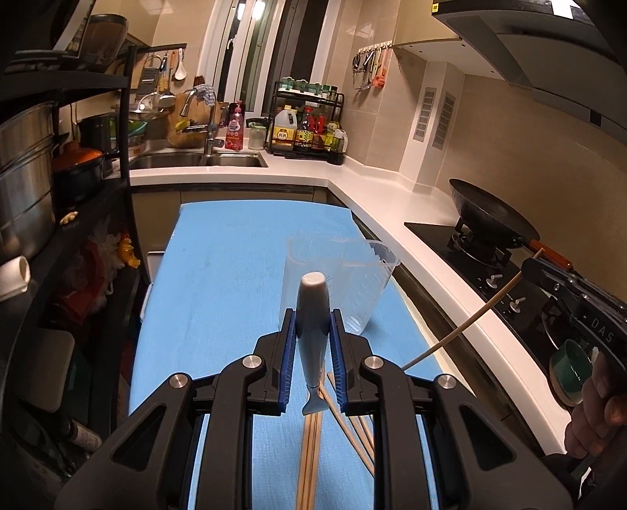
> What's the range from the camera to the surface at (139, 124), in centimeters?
~82.7 centimeters
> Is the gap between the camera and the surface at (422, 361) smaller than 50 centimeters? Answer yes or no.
yes
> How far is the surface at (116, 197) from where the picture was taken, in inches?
~22.9 inches
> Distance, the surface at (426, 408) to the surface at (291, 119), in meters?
~1.334 meters
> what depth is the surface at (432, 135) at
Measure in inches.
~36.9 inches
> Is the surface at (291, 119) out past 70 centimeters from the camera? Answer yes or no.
yes
